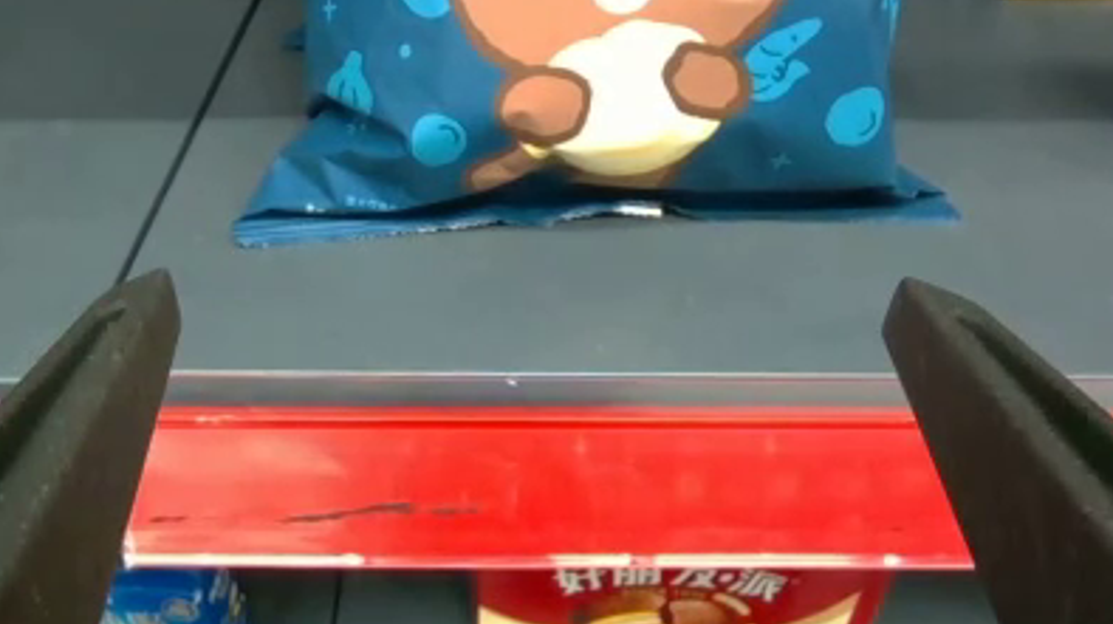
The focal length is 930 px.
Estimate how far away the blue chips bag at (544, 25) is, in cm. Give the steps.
Physical span ~ 17.2 cm
Edge pixels: (307, 34), (897, 12)
Apparent span = sqrt((897 - 307)**2 + (34 - 12)**2) = 590 px
Depth = focal length * physical span / apparent span = 930 * 17.2 / 590 = 27.1 cm
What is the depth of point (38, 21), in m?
0.411
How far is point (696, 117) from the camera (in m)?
0.279
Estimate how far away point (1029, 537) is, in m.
0.092
